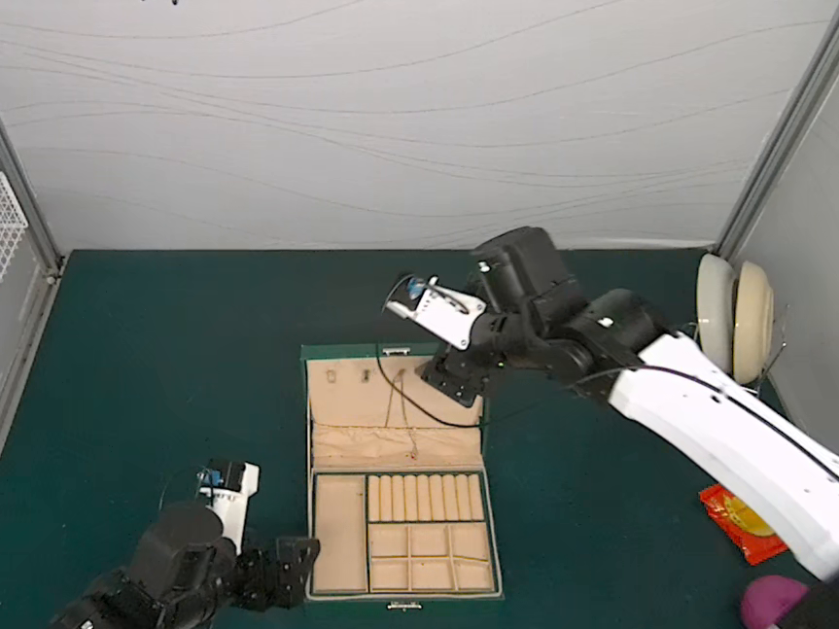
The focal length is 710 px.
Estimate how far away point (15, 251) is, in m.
0.797
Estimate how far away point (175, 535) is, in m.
0.599
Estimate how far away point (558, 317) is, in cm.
59.4
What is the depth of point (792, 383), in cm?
111.7
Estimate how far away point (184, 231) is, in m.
1.232
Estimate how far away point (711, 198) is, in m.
1.194
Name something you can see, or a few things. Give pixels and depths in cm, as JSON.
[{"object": "cream plate in rack", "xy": [753, 297], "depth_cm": 95.1}]
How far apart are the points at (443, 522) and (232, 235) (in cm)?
62.8
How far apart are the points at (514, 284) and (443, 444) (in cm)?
36.9
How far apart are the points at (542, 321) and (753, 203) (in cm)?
78.4
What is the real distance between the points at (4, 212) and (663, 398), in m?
0.686
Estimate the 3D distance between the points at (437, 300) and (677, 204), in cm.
71.7
